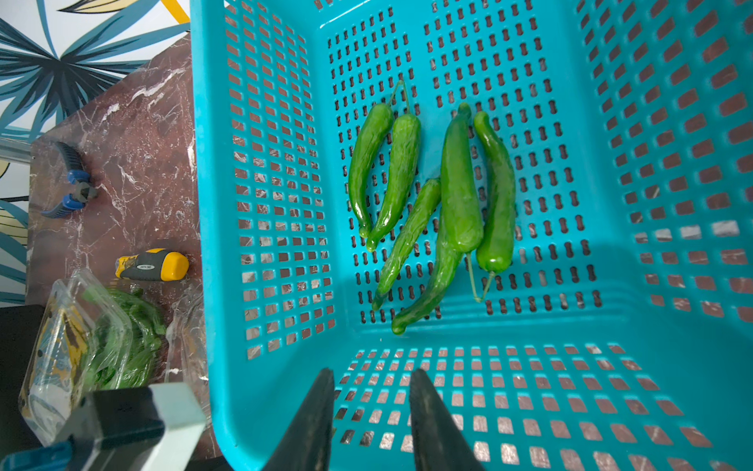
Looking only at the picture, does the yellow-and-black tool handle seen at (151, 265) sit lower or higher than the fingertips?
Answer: higher
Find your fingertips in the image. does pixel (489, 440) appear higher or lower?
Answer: lower
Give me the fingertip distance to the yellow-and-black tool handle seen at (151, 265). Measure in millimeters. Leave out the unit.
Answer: 338
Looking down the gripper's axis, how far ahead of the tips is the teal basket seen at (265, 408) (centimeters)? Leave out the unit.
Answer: 3.3
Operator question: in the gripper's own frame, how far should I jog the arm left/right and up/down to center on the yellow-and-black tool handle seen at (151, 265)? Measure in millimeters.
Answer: left: 260; down: 85
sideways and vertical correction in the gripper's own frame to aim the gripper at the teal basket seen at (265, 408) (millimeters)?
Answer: left: 63; down: 69
